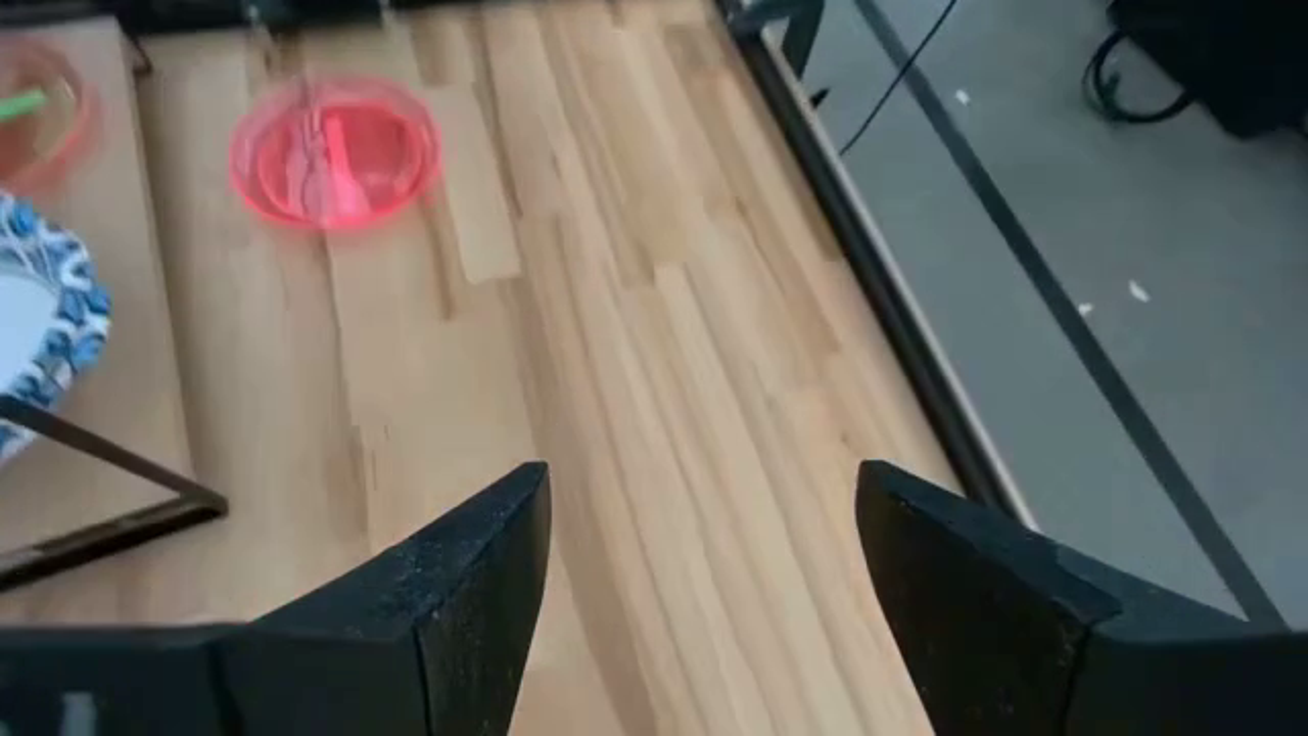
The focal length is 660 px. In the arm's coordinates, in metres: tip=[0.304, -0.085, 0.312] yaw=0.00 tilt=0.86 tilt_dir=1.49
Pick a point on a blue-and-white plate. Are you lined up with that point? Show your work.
Blue-and-white plate: pixel (52, 293)
Going straight down, the gripper lands at: (614, 663)
Gap right in the image: about -0.312 m
Gap up in the image: about 0.167 m
Image right, in the arm's axes = (cos(yaw), sin(yaw)) = (cos(0.00), sin(0.00)) = (1.000, 0.000)
Image up, in the arm's axes = (-sin(yaw), cos(yaw)) = (0.000, 1.000)
Move = gap right * image right + gap up * image up = -0.312 * (1.000, 0.000) + 0.167 * (0.000, 1.000) = (-0.312, 0.167) m
Goal = tip + move = (0.304, -0.085) + (-0.312, 0.167) = (-0.008, 0.082) m
Distance to move = sqrt((-0.312)^2 + 0.167^2) = 0.354 m
Lined up (within 0.02 m)? 0.354 >= 0.02, so no
